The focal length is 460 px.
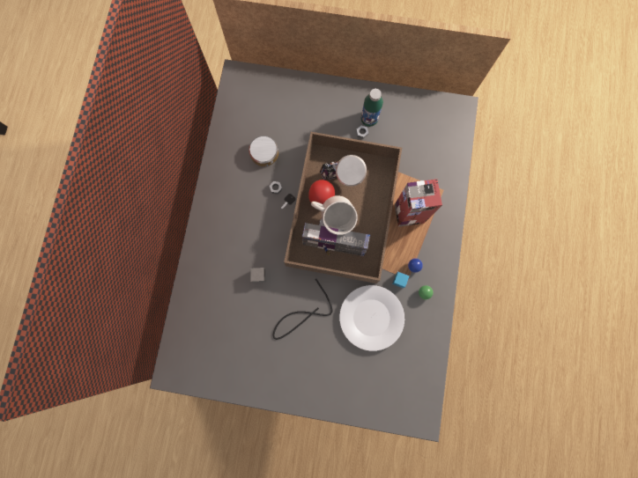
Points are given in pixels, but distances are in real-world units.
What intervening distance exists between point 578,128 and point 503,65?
0.44 m

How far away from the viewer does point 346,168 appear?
1.27 m

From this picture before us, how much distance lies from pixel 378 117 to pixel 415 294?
522mm

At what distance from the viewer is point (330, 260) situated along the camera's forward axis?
1307 millimetres

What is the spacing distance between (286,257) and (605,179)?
1.58 metres

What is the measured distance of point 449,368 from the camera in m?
1.88

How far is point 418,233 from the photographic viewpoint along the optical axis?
1326 millimetres

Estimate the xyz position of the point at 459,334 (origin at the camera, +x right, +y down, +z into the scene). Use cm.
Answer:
(57.6, 39.4, 190.3)

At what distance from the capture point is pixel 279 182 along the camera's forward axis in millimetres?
1337

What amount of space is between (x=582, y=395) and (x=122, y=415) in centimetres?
184.2

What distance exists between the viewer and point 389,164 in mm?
1365

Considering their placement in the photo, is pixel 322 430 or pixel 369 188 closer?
pixel 369 188

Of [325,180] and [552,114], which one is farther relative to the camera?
[552,114]

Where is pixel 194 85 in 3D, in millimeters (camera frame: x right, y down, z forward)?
(-382, -469, 1411)

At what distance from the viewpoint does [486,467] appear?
70.97 inches

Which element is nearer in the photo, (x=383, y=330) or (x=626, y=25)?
(x=383, y=330)

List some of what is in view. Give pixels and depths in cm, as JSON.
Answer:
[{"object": "mug", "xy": [337, 214], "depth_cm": 128.2}, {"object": "can", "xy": [263, 150], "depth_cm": 133.7}, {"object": "plate", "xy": [372, 318], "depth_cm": 127.5}]

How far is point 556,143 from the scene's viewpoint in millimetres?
2070
